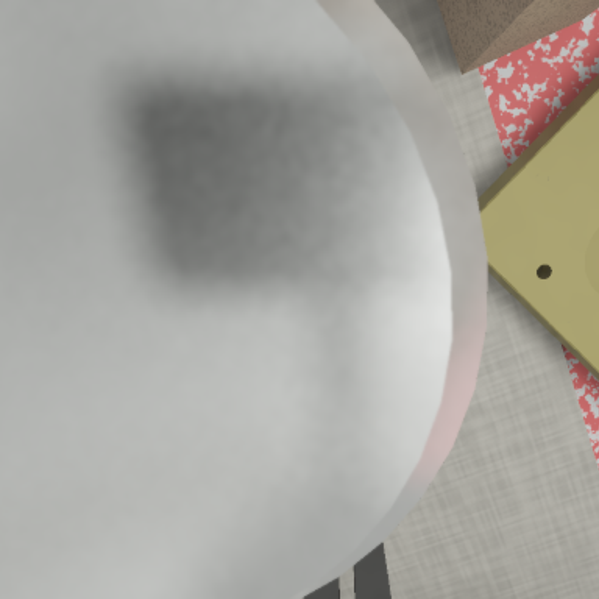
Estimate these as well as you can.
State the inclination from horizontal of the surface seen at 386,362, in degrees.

0 deg.

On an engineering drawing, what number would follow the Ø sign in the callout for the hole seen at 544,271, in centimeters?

0.5 centimetres.

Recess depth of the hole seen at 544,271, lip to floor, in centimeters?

0.7 centimetres.

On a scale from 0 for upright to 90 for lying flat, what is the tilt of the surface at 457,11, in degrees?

0 deg.

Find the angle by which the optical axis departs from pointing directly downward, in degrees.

14 deg.

